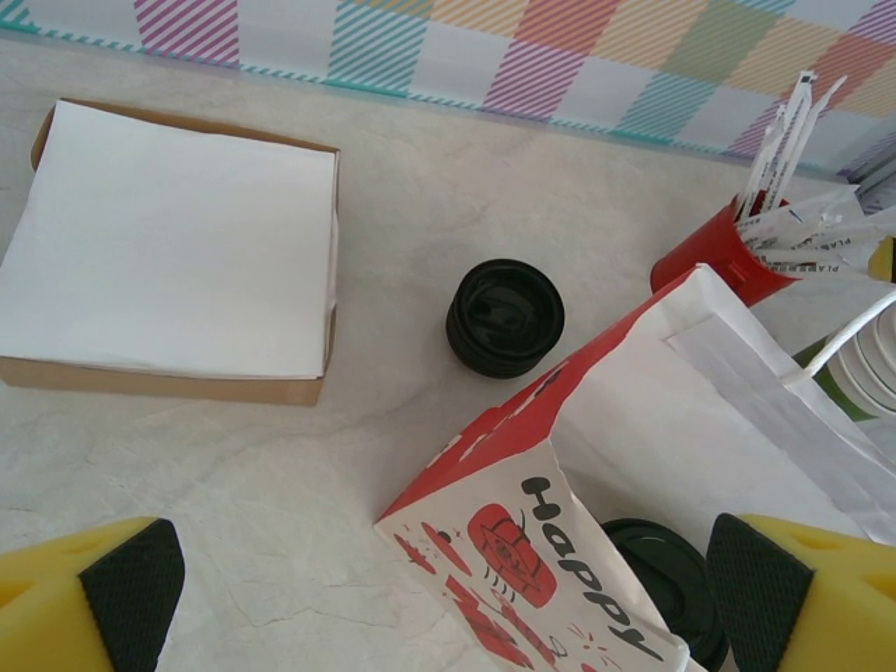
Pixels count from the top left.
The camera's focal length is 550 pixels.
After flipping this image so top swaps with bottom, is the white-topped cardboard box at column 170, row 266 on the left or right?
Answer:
left
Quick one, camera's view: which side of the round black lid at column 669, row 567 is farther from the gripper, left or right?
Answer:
right
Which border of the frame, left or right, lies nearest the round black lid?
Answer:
right
